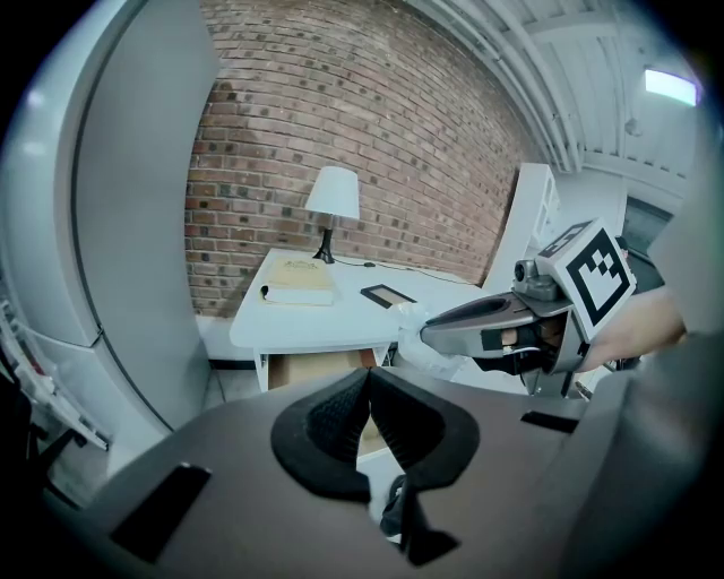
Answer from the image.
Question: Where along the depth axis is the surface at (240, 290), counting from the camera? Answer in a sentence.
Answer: From the lens, the surface at (240, 290) is about 0.732 m away.

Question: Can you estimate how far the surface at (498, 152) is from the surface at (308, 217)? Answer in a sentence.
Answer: In the real scene, the surface at (308, 217) and the surface at (498, 152) are separated by 1.563 m, point to point.

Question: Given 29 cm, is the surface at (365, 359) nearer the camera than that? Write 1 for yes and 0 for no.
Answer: 0

